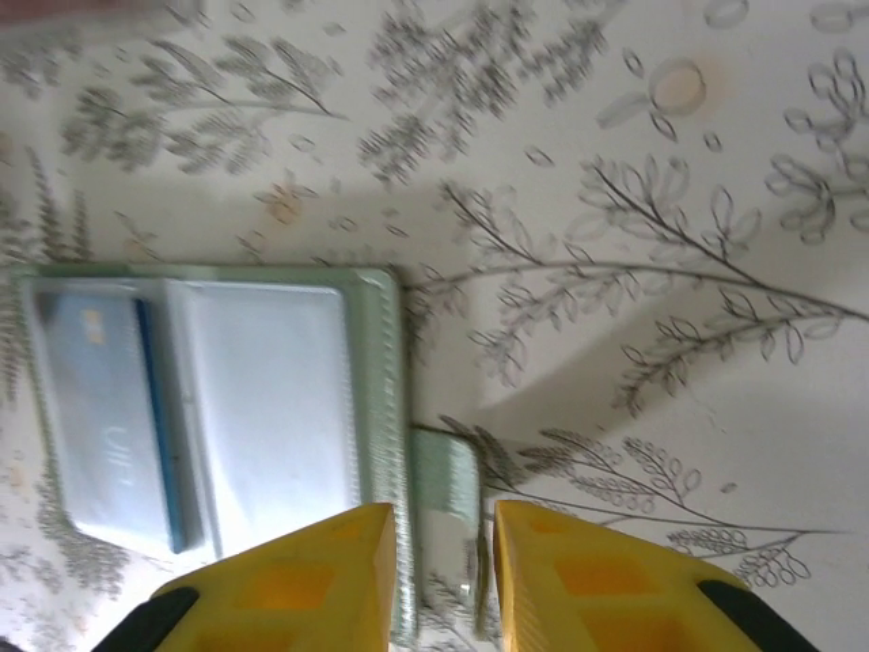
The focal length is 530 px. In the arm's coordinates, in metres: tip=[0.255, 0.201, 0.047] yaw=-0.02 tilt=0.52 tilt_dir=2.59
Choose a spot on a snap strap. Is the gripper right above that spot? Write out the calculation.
Snap strap: pixel (444, 482)
Going straight down, the gripper lands at: (512, 449)
Gap right in the picture: about -0.018 m
Gap up in the picture: about -0.013 m
Picture right, in the arm's axes = (cos(yaw), sin(yaw)) = (cos(-0.02), sin(-0.02)) = (1.000, -0.020)
Picture up, in the arm's axes = (-sin(yaw), cos(yaw)) = (0.020, 1.000)
Move = gap right * picture right + gap up * picture up = -0.018 * (1.000, -0.020) + (-0.013) * (0.020, 1.000) = (-0.018, -0.013) m
Goal = tip + move = (0.255, 0.201) + (-0.018, -0.013) = (0.237, 0.188) m
Length of the move = sqrt((-0.018)^2 + (-0.013)^2) = 0.022 m
Lined up (within 0.02 m)? 0.022 >= 0.02, so no
